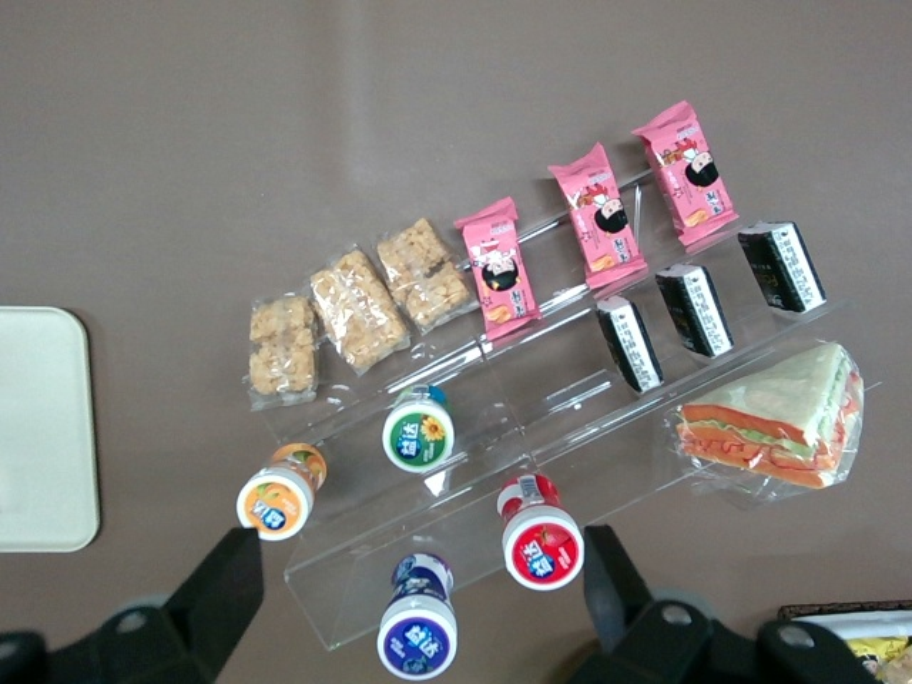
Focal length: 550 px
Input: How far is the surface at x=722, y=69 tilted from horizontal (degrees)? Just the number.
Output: 0
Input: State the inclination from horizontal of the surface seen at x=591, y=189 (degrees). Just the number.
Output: 3
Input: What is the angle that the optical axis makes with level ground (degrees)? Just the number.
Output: 83
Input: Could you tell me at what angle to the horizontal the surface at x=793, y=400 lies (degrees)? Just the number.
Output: 78
